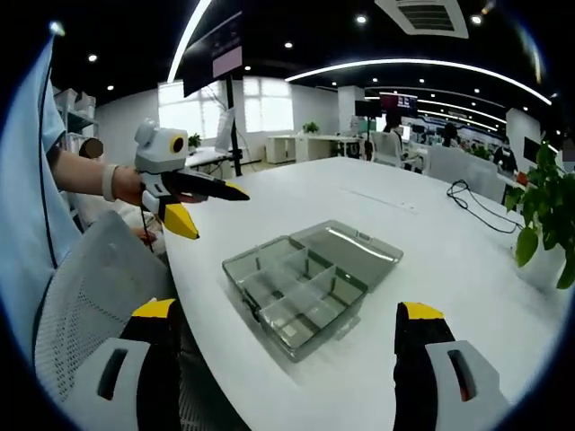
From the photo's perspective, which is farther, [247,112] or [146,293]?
[247,112]

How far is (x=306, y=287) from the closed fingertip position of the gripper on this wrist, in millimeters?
84

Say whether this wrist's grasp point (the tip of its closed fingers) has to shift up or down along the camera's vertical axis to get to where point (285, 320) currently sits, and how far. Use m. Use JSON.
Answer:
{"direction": "down", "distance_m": 0.062}

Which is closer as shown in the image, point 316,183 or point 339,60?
point 316,183

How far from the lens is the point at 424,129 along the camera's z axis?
4.460m

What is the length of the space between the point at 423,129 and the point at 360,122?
3205 mm

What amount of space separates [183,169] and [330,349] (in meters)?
0.325

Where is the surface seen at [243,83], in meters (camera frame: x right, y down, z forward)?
(-1.188, -3.641, 4.055)

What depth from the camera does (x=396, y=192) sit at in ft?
1.952

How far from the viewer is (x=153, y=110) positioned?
310.7 cm

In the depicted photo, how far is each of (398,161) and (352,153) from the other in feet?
7.502

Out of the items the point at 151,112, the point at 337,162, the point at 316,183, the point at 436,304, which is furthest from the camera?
the point at 151,112

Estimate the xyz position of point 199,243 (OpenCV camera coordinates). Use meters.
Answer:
(-0.191, 0.052, 0.374)

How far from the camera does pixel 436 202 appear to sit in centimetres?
51.4

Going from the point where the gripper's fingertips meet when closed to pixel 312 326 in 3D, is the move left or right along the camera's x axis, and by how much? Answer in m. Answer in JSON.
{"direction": "right", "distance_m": 0.025}

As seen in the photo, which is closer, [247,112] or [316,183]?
[316,183]

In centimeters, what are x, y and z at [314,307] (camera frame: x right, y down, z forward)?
(3.5, 11.4, 22.7)

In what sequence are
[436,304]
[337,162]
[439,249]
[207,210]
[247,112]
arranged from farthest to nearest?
1. [247,112]
2. [337,162]
3. [207,210]
4. [439,249]
5. [436,304]

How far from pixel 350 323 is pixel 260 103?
549.0 cm

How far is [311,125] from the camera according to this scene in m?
4.027

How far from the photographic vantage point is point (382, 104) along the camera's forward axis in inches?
83.74

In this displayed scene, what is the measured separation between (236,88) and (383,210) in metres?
5.196

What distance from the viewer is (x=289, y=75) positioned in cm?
435.8

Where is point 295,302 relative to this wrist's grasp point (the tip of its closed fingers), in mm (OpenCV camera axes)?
(4, 34, 80)

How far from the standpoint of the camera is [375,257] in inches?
10.68

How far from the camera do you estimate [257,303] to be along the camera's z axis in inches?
7.29

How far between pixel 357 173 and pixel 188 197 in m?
0.758
